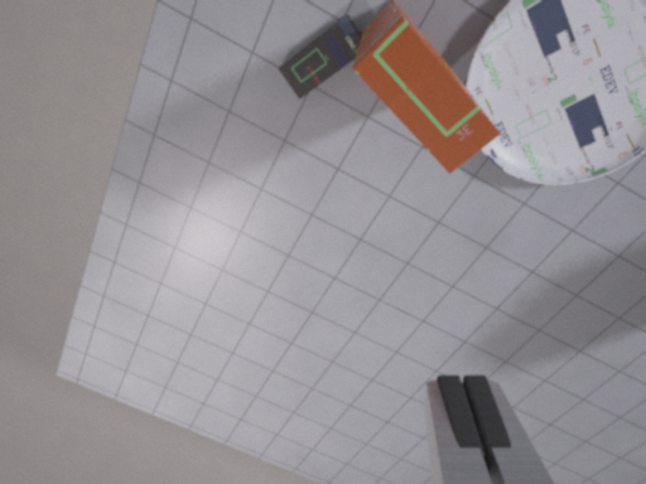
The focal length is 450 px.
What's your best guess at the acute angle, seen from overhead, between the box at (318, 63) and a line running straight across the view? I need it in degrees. 36
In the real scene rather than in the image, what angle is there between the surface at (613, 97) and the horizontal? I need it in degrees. 0
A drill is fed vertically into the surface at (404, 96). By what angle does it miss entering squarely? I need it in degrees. 0
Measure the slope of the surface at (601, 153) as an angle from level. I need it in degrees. 22
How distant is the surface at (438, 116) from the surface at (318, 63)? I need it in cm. 17
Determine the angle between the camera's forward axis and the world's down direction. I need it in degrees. 31
